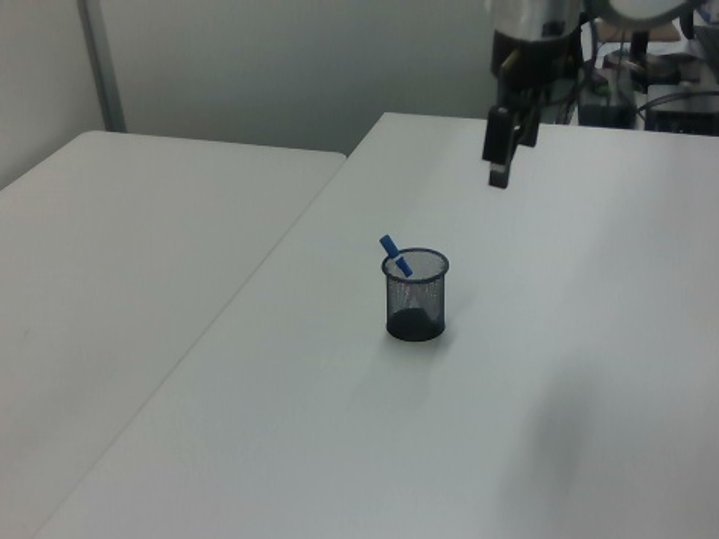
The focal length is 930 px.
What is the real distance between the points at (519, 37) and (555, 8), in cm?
4.3
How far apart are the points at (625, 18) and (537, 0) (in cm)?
11.3
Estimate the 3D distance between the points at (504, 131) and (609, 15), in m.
0.18
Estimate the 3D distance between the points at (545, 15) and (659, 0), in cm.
13.9
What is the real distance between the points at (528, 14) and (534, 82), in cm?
7.6
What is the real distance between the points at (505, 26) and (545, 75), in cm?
6.7
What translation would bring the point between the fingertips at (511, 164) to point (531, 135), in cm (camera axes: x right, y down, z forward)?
2.5, -3.6, 1.3
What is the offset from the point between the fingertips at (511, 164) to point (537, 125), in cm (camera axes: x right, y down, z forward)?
3.0, -4.5, 0.1
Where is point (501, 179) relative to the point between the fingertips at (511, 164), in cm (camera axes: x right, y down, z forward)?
-2.1, 2.7, -4.7
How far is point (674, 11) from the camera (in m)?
0.78
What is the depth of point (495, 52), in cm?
94.8
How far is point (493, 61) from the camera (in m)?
0.96
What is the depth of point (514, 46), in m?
0.92
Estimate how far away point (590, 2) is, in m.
0.80
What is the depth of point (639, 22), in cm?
78.7
